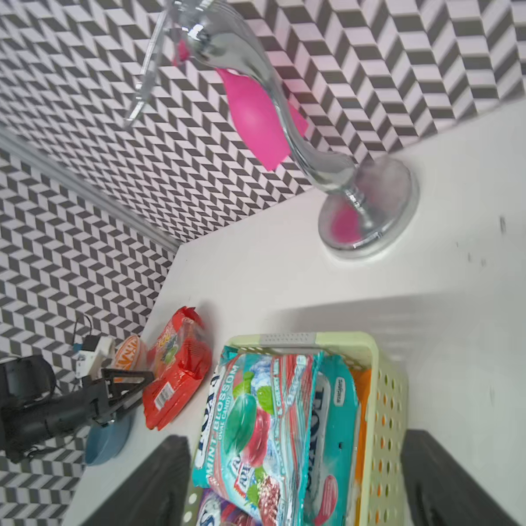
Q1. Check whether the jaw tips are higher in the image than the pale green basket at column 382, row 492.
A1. yes

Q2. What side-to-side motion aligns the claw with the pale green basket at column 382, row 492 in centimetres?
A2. right: 7.4cm

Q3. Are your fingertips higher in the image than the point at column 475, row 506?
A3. yes

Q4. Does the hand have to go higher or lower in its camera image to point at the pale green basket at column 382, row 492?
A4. down

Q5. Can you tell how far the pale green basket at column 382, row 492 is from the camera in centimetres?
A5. 21.1cm

